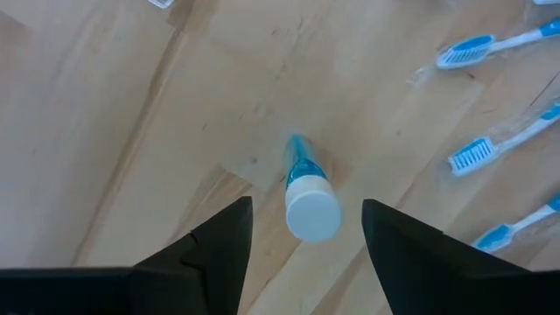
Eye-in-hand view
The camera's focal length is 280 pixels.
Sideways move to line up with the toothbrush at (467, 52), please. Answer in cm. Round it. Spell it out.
Right ten centimetres
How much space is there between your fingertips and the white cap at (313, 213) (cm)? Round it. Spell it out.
One centimetre
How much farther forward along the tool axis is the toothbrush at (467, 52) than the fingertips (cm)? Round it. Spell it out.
Eight centimetres
